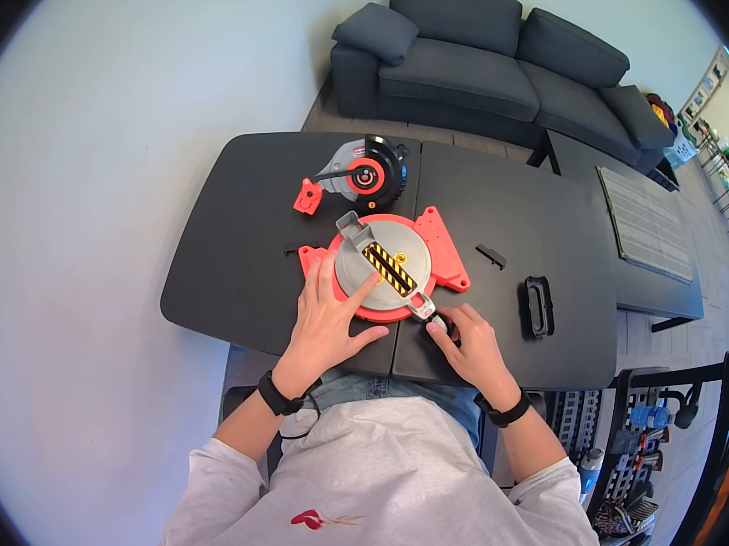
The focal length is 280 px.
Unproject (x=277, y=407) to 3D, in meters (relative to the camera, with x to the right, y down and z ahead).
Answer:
(-0.109, 0.167, 0.309)

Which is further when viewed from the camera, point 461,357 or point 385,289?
point 385,289

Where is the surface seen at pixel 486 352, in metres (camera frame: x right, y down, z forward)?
(0.164, 0.106, 0.341)

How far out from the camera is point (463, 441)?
0.380 m

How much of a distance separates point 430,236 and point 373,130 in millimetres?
1198

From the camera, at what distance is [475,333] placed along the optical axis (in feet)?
1.140

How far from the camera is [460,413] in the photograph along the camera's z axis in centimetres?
44.3

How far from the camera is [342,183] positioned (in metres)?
0.461

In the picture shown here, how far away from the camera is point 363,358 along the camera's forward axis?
44.1 centimetres

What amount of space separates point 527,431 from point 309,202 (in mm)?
509

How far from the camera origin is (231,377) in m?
0.885

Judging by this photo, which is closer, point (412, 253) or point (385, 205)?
point (412, 253)

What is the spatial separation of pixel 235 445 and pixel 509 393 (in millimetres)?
382

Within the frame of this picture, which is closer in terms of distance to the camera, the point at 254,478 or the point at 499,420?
the point at 254,478

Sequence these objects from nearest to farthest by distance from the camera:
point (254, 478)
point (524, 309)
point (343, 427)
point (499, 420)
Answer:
point (254, 478)
point (499, 420)
point (343, 427)
point (524, 309)

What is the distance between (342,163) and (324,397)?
1.317 ft

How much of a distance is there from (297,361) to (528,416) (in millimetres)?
327

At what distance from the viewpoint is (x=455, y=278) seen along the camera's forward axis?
0.422m

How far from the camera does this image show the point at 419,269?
0.424 m

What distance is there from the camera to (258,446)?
1.018ft

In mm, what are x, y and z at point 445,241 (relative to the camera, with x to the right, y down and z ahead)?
(132, -51, 441)

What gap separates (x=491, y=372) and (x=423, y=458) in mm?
155

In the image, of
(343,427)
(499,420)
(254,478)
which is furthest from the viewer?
(343,427)
